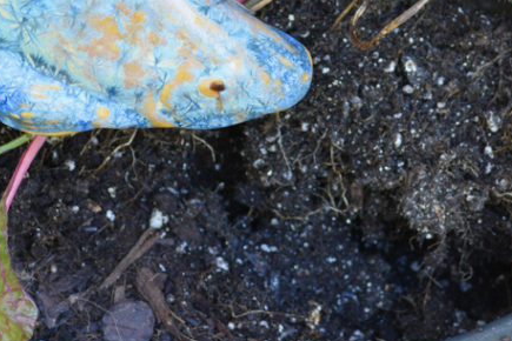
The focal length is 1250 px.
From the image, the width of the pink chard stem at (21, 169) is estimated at 0.6 cm.
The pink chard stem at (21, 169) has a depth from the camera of 54.1 cm.
